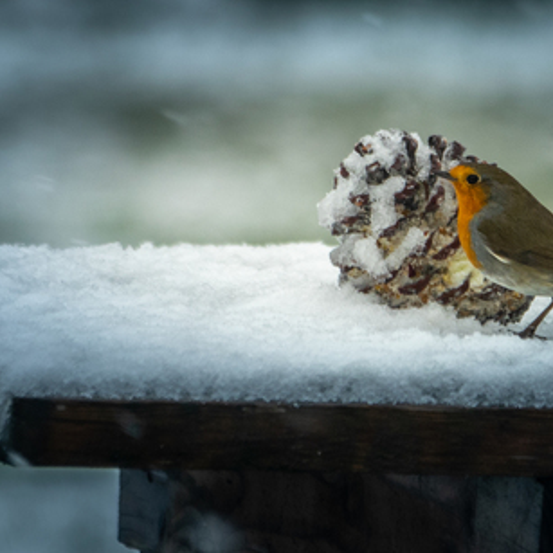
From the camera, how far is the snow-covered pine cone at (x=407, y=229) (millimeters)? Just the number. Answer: 591
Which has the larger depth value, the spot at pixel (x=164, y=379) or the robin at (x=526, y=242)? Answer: robin at (x=526, y=242)
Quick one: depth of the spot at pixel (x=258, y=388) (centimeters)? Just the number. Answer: 44.4
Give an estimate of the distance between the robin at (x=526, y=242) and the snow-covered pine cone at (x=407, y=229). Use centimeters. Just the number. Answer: 6.2
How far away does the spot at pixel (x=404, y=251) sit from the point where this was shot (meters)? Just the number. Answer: 0.587
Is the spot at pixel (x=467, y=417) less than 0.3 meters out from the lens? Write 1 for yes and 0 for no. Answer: 0
